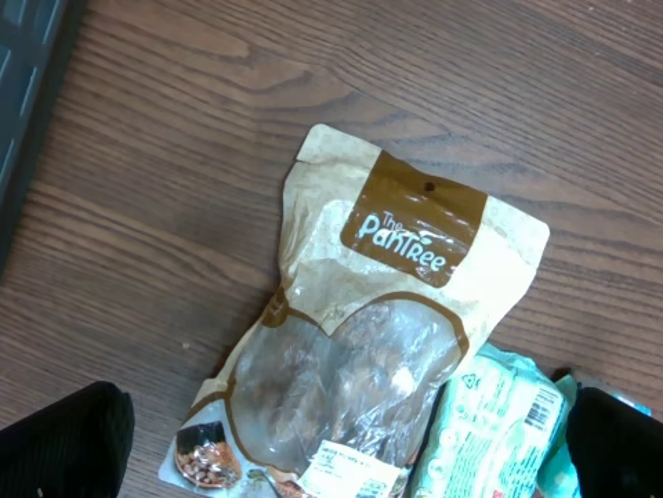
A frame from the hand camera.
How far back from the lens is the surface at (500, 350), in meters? 0.288 m
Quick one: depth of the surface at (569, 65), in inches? 11.0 in
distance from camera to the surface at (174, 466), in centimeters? 25.3 cm
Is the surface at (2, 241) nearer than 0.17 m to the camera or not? no
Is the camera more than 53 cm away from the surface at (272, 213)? no
